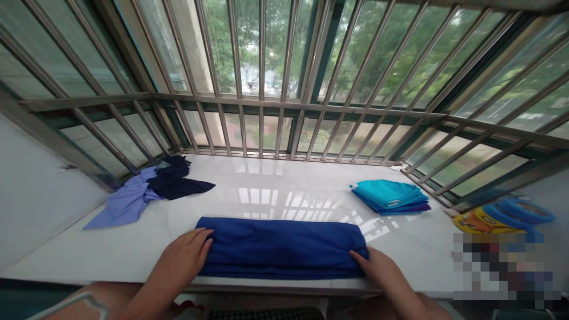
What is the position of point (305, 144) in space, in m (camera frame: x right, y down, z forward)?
(1.044, -0.611, 5.665)

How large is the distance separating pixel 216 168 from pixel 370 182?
933mm

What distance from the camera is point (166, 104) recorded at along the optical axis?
704 millimetres

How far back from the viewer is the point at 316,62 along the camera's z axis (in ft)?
1.79

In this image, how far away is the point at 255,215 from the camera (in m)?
1.64

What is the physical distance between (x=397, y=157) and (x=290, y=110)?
2.669ft

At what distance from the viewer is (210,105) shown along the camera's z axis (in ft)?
2.35

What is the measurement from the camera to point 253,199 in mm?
1357

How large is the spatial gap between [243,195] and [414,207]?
1.18 metres

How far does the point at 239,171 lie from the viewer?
1.00 m

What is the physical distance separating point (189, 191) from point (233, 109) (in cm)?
56.2

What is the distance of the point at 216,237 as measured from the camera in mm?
422

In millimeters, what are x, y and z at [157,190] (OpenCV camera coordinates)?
(-522, 197, 585)

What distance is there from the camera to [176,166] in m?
0.71

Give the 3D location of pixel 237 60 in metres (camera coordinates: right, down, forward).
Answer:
(-0.164, -0.480, 0.525)

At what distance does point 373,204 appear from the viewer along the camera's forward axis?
574 millimetres

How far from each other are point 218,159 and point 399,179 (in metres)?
1.14
